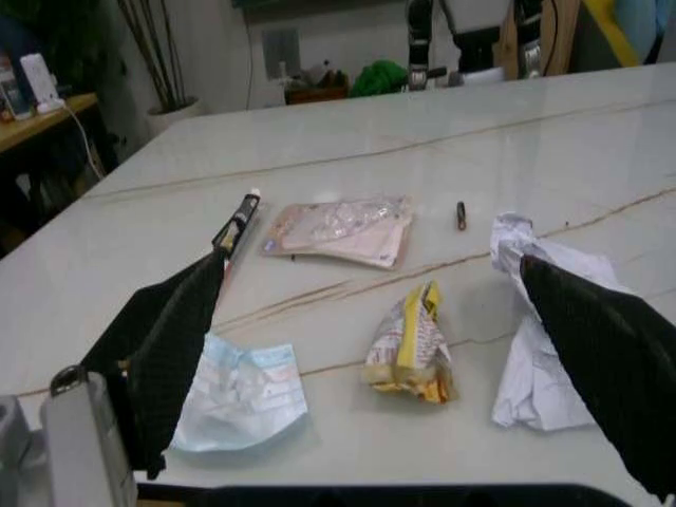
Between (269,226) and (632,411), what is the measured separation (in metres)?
0.433

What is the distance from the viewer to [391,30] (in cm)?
223.1

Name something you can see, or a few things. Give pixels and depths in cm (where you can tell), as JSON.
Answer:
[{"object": "clear plastic pack", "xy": [341, 228]}, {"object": "dark tube", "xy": [239, 220], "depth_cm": 44.5}, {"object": "yellowish wrapper", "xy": [410, 342], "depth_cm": 25.9}, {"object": "pale blue flat wrapper", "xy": [241, 394], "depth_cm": 28.3}]

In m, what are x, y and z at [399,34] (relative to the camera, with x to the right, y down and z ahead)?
(0.428, -1.081, 2.237)

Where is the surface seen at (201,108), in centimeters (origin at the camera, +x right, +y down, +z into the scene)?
(-91.0, -74.9, 233.7)

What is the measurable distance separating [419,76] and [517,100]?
322 mm

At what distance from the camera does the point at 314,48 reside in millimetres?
2310

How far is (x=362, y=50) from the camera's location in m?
2.302

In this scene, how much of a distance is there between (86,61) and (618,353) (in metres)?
3.021

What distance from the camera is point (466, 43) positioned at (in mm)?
858

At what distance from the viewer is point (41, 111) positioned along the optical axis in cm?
137.6

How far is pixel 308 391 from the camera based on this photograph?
0.921 ft

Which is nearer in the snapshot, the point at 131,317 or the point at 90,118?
the point at 131,317

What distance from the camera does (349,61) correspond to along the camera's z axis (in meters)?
2.338

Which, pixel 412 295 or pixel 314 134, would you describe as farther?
pixel 314 134

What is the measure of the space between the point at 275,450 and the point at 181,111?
2.262m

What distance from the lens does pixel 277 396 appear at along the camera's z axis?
0.280m

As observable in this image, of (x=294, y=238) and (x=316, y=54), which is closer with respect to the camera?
(x=294, y=238)
